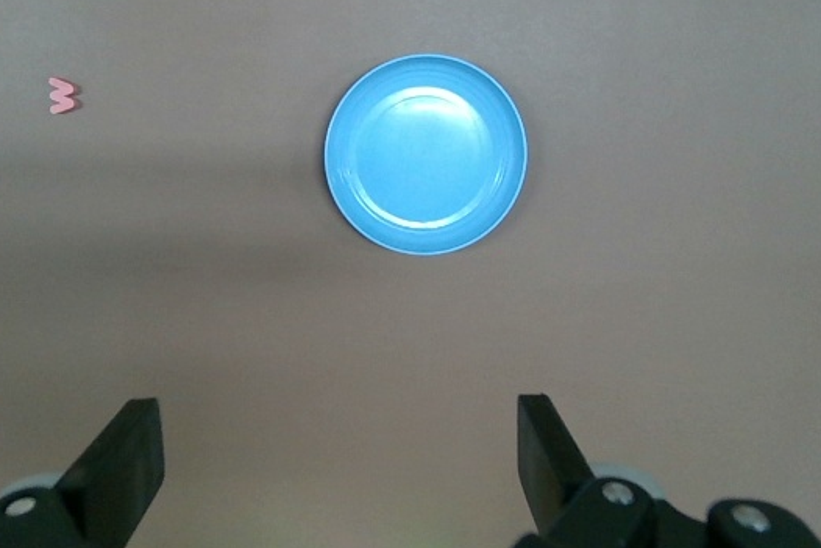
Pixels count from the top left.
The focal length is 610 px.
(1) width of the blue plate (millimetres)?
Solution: 197 millimeters
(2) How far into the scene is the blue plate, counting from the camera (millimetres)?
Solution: 604 millimeters
